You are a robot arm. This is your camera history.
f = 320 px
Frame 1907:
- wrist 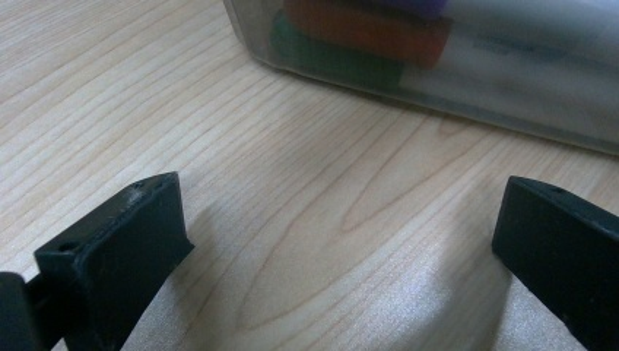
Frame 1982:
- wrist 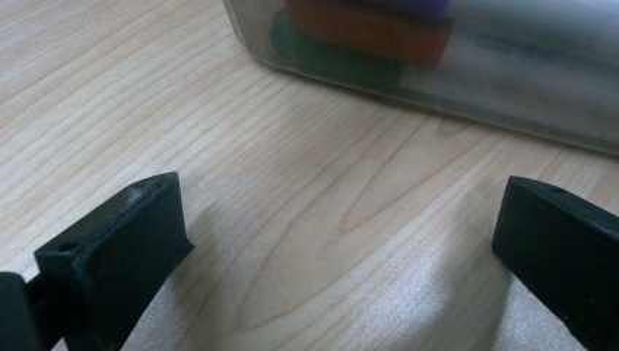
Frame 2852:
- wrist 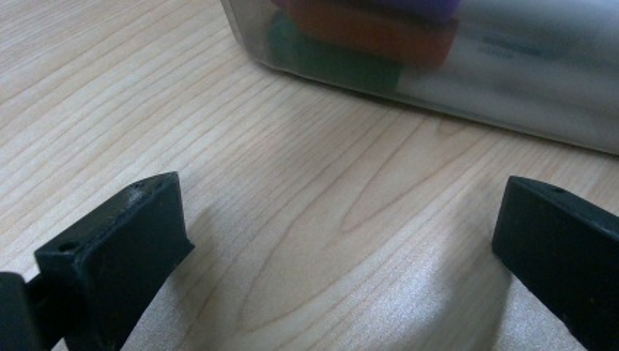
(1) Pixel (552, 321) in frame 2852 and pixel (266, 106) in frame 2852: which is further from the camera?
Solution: Pixel (266, 106) in frame 2852.
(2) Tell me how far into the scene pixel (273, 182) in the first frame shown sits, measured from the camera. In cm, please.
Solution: 10.7 cm.
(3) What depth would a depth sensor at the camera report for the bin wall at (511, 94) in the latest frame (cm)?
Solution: 10.2 cm.
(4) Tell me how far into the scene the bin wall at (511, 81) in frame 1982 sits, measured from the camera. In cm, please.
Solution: 9.7 cm.
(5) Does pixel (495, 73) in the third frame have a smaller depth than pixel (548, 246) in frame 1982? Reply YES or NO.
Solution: NO.
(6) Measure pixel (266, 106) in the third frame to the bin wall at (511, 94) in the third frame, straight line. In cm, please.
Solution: 8.4 cm.
